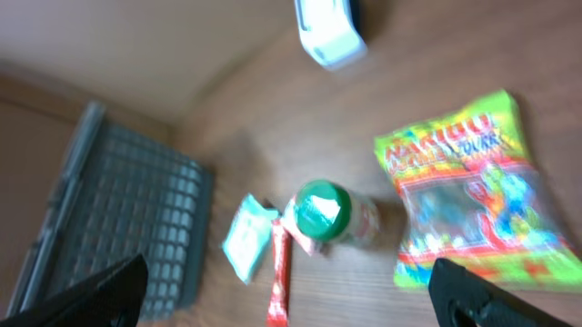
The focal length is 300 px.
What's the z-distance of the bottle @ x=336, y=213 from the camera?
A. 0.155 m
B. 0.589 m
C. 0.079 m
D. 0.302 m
D
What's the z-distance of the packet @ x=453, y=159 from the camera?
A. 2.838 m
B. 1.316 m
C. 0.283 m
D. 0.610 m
C
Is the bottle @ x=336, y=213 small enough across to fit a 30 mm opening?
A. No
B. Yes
A
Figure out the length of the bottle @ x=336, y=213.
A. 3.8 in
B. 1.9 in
A
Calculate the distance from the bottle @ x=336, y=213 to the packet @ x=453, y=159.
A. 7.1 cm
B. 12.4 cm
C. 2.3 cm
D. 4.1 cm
B
